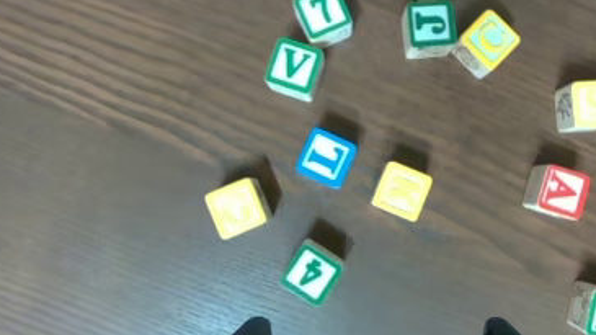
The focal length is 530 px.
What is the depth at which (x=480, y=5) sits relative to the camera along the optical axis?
0.360 m

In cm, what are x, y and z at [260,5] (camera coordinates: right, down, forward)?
(-2.5, -11.2, 37.3)

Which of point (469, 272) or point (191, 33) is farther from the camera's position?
point (191, 33)

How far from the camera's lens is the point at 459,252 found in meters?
0.353

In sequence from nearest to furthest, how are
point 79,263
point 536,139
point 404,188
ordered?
point 404,188, point 536,139, point 79,263

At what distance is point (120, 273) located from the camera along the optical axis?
374 millimetres

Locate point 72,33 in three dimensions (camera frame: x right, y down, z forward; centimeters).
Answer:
(-15.2, -9.2, 38.4)

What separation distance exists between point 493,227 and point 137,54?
27.2 centimetres

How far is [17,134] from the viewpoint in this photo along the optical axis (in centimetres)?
38.4

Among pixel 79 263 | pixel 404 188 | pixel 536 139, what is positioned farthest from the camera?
pixel 79 263

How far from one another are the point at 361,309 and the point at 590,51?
242mm

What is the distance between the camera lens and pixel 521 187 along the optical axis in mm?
351

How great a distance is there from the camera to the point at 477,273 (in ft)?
1.154

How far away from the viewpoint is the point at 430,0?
13.93 inches

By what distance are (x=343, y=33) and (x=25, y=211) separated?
0.244 metres

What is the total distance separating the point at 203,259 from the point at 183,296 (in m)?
0.028

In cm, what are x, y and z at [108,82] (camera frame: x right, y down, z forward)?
(-12.7, -5.8, 38.0)

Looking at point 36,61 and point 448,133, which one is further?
point 36,61

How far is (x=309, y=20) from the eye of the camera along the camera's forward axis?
33.9cm

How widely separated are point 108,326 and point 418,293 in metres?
0.208

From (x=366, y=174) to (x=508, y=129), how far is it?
4.10 inches

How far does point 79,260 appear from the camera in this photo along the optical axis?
0.376 metres
